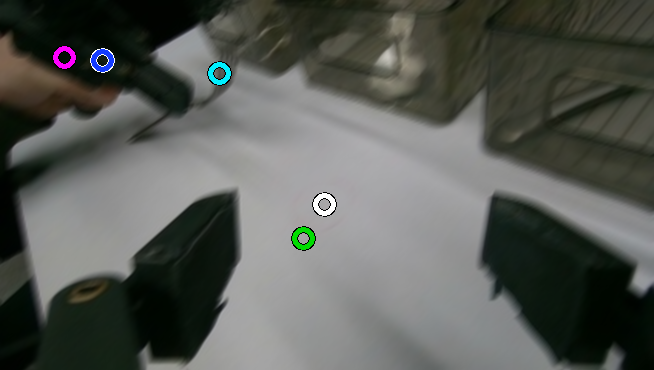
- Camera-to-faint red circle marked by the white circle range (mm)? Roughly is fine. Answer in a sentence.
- That's 208 mm.
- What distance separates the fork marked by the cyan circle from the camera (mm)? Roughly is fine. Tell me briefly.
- 379 mm from the camera.
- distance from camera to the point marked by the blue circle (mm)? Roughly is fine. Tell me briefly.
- About 246 mm.
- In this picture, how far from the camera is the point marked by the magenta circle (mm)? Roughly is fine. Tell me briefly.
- Depth: 239 mm.
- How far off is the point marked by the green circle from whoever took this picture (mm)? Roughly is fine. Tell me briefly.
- Roughly 195 mm from the viewpoint.
